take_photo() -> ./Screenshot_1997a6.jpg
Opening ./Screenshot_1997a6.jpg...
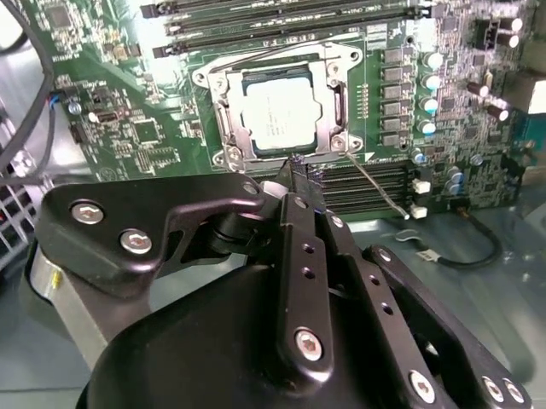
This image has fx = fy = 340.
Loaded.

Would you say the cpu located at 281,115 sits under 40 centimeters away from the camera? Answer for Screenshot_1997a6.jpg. Yes
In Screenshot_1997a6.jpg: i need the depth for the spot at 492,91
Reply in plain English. Looking through the camera, the spot at 492,91 is about 20.6 centimeters away.
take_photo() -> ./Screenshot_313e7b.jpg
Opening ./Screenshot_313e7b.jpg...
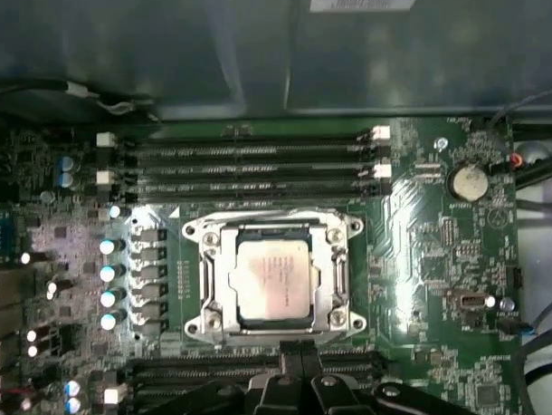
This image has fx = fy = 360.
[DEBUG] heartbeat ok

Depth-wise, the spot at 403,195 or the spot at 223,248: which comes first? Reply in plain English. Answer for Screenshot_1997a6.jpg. Comparing how far the spot at 403,195 and the spot at 223,248 are from the camera, the nearer is the spot at 223,248.
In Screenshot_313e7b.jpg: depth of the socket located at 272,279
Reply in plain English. The camera sees the socket located at 272,279 at a depth of 19.6 centimeters.
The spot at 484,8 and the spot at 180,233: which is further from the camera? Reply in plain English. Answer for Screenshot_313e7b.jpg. Comparing how far the spot at 484,8 and the spot at 180,233 are from the camera, the farther is the spot at 180,233.
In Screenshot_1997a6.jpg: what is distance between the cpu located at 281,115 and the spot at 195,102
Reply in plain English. The cpu located at 281,115 and the spot at 195,102 sit about 5.6 centimeters from each other.
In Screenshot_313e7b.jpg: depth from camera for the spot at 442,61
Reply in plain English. From where the picture was taken, the spot at 442,61 is about 14.4 centimeters away.
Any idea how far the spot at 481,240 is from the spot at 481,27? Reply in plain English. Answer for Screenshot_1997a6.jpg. Taking depth into account, the spot at 481,240 and the spot at 481,27 are 12.9 centimeters apart.
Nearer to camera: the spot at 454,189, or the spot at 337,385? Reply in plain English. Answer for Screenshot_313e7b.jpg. Checking the spot at 454,189 against the spot at 337,385, the one with less depth is the spot at 337,385.
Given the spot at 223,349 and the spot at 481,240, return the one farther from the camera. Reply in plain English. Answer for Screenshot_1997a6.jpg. Looking at the spot at 223,349 and the spot at 481,240, the one further back is the spot at 481,240.
